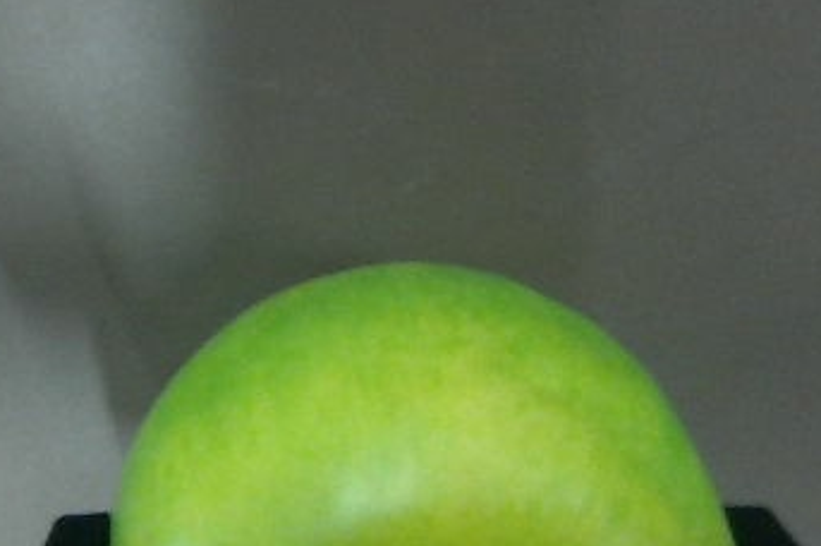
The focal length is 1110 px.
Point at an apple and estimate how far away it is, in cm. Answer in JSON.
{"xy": [412, 496], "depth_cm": 12.2}
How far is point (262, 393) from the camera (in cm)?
13.2
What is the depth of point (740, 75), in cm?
16.8
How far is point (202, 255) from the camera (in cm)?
17.2
